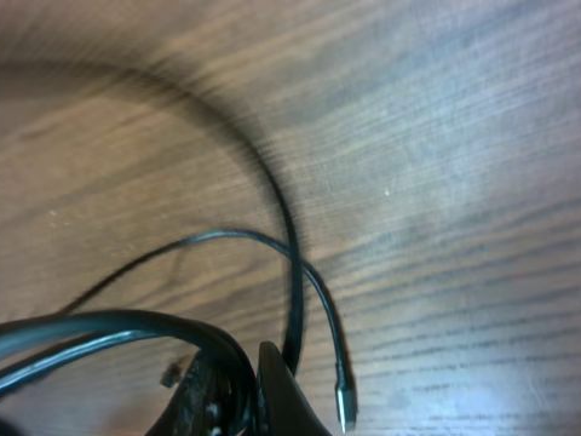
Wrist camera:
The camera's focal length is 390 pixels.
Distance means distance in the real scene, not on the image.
Distance of pixel (318, 114) relative to pixel (97, 240)? approx. 0.21 metres
Distance of pixel (61, 158) relative to pixel (551, 193)? approx. 0.34 metres
Distance of pixel (102, 412) relative to pixel (193, 44)? approx. 0.32 metres
For this image, determine the depth of pixel (102, 412). approx. 0.34 metres
Which has more distance from the camera: pixel (551, 193) or pixel (97, 240)? pixel (97, 240)
How far does the camera sit from pixel (318, 114)? approx. 0.23 metres
Tell me if pixel (193, 44) is nearer to the camera than 0.6 metres. Answer yes or no. yes
